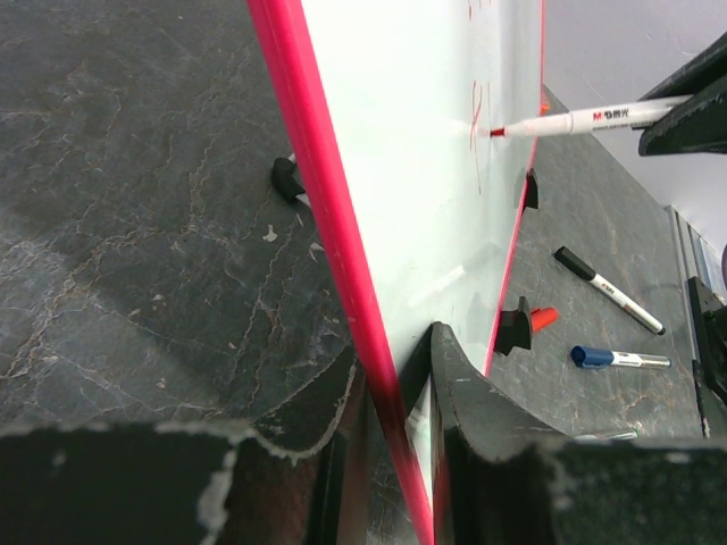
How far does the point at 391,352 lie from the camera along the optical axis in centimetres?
10.8

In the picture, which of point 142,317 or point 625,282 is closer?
point 142,317

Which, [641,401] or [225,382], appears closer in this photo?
[225,382]

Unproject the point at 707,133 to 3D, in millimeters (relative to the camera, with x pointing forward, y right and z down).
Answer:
(198, 148, -60)

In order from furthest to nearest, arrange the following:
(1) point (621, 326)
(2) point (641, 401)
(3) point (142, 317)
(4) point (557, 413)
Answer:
(1) point (621, 326) → (2) point (641, 401) → (4) point (557, 413) → (3) point (142, 317)

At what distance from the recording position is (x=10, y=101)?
0.206m

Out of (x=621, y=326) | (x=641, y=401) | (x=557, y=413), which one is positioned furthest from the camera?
(x=621, y=326)

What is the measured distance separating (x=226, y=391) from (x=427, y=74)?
0.133 metres

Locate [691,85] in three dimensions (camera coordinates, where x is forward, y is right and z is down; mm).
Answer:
(196, 139, -79)

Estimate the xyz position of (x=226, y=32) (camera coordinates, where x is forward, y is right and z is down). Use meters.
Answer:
(0.314, -0.084, -0.149)

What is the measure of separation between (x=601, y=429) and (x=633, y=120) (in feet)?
0.669

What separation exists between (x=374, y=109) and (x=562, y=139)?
0.588 meters

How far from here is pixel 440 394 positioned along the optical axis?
0.293 ft

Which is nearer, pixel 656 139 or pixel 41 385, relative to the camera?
pixel 41 385

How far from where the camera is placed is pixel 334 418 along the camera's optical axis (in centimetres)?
7.6

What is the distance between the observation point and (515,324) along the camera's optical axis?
275 millimetres

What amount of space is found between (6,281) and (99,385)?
45mm

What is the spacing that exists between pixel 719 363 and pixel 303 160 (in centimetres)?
55.0

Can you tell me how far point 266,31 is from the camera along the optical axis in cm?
6.6

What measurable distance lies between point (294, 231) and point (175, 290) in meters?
0.072

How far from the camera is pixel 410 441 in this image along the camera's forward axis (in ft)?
0.398

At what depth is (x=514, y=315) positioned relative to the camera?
0.913 ft

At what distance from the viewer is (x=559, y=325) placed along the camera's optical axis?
1.140 feet
